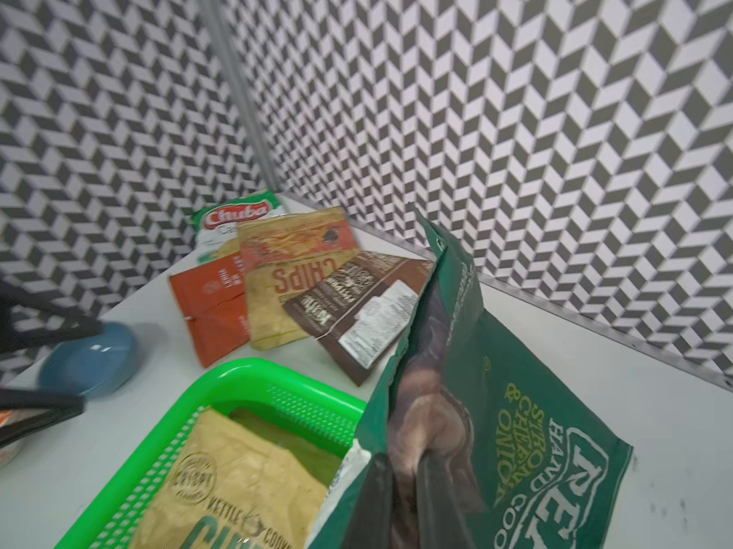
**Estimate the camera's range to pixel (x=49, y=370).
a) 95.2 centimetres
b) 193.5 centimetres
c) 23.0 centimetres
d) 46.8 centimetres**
d)

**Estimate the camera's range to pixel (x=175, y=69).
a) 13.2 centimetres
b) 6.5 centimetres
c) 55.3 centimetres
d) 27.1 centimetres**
c)

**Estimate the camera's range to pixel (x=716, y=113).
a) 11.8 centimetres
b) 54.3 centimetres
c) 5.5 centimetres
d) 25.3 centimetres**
d)

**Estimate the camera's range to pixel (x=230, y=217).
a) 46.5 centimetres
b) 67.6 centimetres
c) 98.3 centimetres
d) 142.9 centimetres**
b)

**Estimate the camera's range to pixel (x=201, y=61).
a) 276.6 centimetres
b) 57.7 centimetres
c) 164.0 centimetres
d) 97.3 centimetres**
b)

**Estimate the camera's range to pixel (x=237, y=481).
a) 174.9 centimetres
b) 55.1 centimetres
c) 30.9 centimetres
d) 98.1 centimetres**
c)

